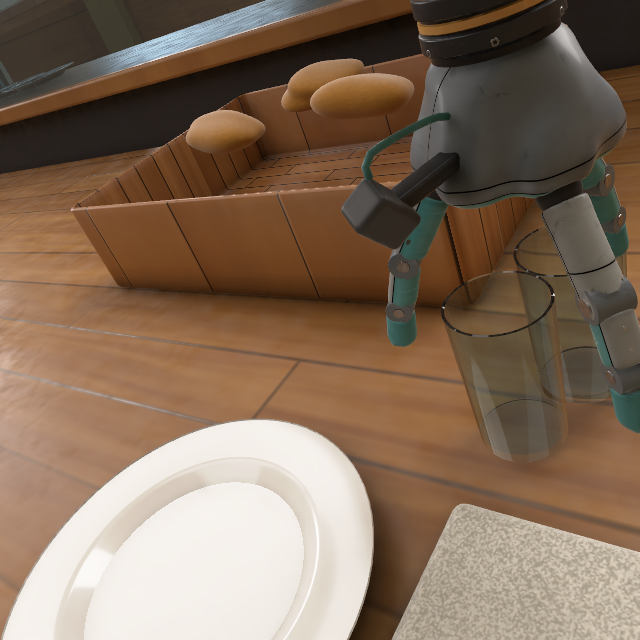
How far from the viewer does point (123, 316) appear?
0.838 m

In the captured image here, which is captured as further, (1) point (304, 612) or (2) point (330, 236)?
(2) point (330, 236)

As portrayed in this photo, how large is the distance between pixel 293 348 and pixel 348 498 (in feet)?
0.779

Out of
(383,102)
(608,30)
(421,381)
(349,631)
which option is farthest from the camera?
(608,30)

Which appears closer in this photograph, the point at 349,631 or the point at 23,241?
the point at 349,631

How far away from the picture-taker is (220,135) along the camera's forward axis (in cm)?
77.7

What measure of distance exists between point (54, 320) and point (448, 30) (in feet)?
2.725

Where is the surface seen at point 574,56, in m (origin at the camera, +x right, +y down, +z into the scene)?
(0.101, -0.104, 0.233)

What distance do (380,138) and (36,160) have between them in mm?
1526

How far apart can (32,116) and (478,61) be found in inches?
75.66

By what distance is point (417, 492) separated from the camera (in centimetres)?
42.6

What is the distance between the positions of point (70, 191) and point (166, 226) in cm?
99.7

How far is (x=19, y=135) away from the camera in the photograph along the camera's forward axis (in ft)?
6.598

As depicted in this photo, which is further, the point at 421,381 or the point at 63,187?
the point at 63,187

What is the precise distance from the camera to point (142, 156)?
1.646 meters

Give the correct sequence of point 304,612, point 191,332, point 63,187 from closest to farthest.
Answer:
point 304,612
point 191,332
point 63,187

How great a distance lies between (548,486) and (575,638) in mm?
110

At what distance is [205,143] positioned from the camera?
0.795m

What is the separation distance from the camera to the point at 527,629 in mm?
310

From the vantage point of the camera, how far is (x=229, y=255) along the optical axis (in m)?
0.725

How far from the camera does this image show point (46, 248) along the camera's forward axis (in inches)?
48.84

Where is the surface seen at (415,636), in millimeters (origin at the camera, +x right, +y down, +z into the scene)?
(53, 176, 327)

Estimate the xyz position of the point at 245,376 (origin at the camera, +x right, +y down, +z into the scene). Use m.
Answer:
(-0.078, 0.059, 0.617)
